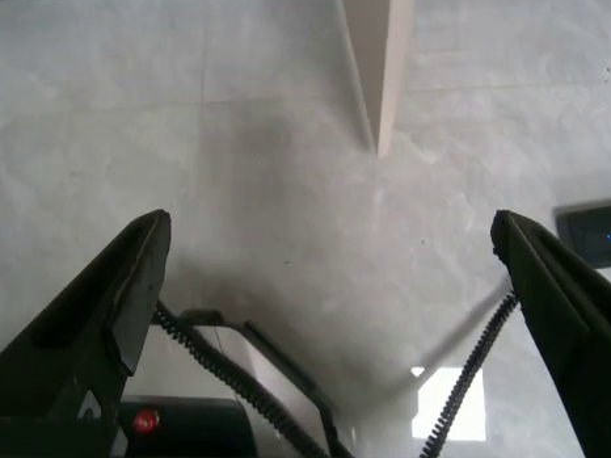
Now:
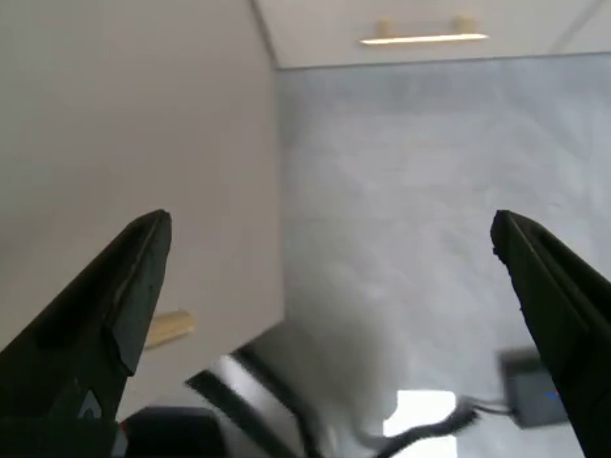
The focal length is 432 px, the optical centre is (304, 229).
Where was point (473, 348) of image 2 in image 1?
[532, 201]
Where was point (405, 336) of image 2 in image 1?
[465, 192]
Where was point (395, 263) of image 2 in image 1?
[453, 126]
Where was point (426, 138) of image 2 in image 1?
[479, 14]
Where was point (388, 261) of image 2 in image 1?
[446, 125]
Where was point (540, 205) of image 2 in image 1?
[593, 69]
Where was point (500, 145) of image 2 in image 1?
[551, 17]
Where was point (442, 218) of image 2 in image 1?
[497, 84]
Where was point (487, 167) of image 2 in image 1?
[539, 37]
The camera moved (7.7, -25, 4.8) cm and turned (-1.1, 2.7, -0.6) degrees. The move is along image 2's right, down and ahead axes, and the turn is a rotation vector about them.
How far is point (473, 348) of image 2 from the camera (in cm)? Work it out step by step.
In image 1: (532, 201)
Lens distortion: small
Corrected for the turn = (532, 201) rotated by (1.1, -2.7, 0.6) degrees = (507, 196)
Parallax in y = 196 − 348 = -152 px
Pixels from centre = 196 − 229 = -33 px
Depth = (focal length × move down − pixels from centre × move ahead) ÷ parallax = (432 × (-25) − (-33) × 4.8) ÷ (-152) = (-10800 − (-158.4)) ÷ (-152) = -10641.6 ÷ (-152) = 70.0 cm
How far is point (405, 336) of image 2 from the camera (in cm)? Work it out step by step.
In image 1: (465, 192)
Lens distortion: small
Corrected for the turn = (465, 192) rotated by (1.1, -2.7, 0.6) degrees = (443, 186)
Parallax in y = 186 − 336 = -150 px
Pixels from centre = 186 − 229 = -43 px
Depth = (focal length × move down − pixels from centre × move ahead) ÷ parallax = (432 × (-25) − (-43) × 4.8) ÷ (-150) = (-10800 − (-206.4)) ÷ (-150) = -10593.6 ÷ (-150) = 70.6 cm
